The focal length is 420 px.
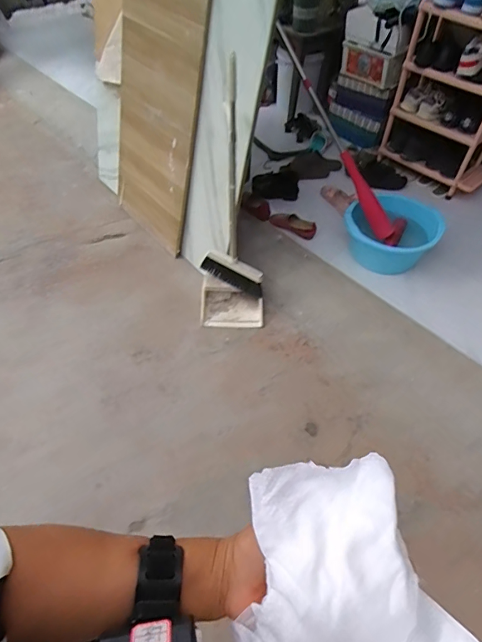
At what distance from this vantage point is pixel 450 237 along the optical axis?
6.734 ft

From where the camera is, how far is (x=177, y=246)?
76.29 inches

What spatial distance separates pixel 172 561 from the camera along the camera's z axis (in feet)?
1.129

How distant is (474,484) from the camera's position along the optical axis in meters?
1.369

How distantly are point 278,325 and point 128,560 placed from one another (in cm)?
143.2

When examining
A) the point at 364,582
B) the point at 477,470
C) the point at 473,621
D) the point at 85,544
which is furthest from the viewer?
the point at 477,470

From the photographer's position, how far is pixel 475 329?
175.8cm

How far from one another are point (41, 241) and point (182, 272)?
0.718m

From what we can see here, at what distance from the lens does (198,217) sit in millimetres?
1837

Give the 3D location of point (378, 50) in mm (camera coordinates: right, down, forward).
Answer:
(682, -1342, 2085)

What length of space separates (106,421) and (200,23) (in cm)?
143.3

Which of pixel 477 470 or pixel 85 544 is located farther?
pixel 477 470

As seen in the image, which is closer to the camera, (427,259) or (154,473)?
(154,473)

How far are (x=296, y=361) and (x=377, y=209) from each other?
0.746m

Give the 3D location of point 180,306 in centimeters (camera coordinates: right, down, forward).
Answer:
(-26.9, -6.6, 186.7)

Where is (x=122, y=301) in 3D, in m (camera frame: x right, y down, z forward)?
(-0.513, -0.083, 1.820)

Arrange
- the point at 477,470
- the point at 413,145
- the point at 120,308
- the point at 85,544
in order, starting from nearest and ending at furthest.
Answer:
the point at 85,544, the point at 477,470, the point at 120,308, the point at 413,145

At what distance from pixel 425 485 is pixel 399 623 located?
1.206 m

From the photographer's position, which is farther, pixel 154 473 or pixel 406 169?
pixel 406 169

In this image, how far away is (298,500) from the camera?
0.336 metres

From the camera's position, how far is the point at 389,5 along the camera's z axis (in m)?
2.014

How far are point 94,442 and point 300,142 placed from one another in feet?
6.588

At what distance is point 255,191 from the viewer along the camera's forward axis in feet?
6.991
